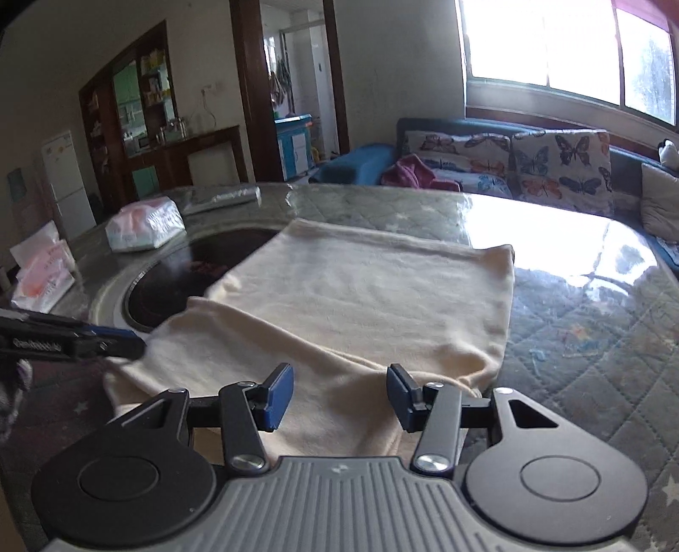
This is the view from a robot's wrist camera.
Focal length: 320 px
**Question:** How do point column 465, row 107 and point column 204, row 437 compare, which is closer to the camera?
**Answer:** Point column 204, row 437, it seems.

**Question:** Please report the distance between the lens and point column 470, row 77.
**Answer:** Looks like 1.94 m.

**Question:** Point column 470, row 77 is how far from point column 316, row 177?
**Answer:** The distance is about 1.82 m.

